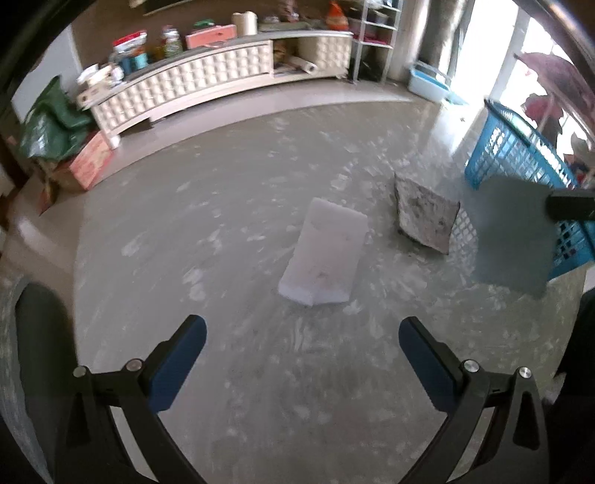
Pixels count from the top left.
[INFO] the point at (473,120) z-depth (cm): 39.6
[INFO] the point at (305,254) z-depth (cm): 20.0
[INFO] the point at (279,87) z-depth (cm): 122.7
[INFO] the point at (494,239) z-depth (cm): 22.3
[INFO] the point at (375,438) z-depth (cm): 13.1
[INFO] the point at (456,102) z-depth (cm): 136.1
